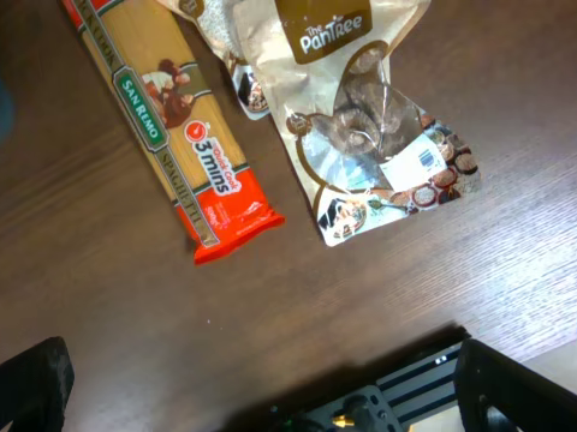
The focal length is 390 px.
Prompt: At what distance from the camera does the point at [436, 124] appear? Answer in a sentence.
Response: It's about 34.1 centimetres away.

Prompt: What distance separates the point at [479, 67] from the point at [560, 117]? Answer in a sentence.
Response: I get 8.6 centimetres.

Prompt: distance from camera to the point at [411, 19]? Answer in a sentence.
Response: The camera is 30.1 centimetres from the point at [411, 19].

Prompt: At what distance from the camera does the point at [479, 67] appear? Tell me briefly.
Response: 36.1 centimetres from the camera.

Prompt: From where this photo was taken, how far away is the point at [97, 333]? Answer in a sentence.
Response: It's roughly 42.4 centimetres from the lens.

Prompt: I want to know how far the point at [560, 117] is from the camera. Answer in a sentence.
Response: It's about 36.4 centimetres away.

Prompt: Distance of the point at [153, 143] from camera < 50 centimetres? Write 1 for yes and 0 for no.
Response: 1

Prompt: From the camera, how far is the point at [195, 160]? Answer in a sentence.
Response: It's roughly 35.7 centimetres from the lens.

